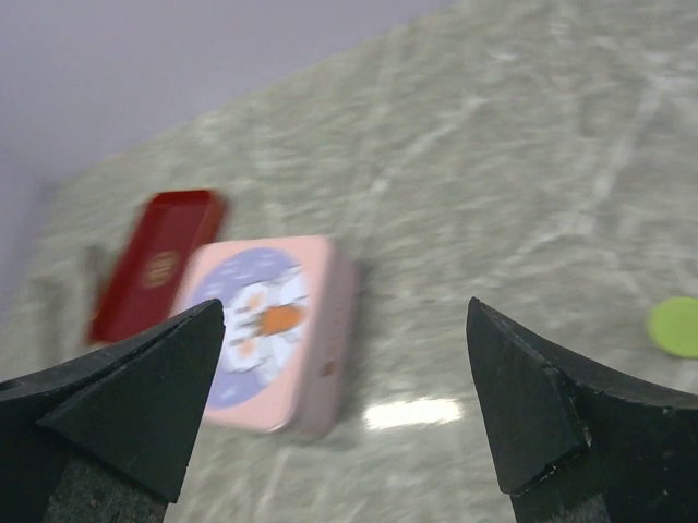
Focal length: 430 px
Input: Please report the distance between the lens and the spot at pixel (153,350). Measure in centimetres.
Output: 10.0 centimetres
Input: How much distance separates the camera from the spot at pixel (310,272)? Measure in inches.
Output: 15.5 inches
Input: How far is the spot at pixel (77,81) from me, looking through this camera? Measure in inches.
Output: 27.0 inches
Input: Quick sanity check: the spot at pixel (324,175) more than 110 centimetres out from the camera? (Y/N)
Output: N
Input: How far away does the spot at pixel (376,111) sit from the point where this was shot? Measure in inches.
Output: 21.1 inches
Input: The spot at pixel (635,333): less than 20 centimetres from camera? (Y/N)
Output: N
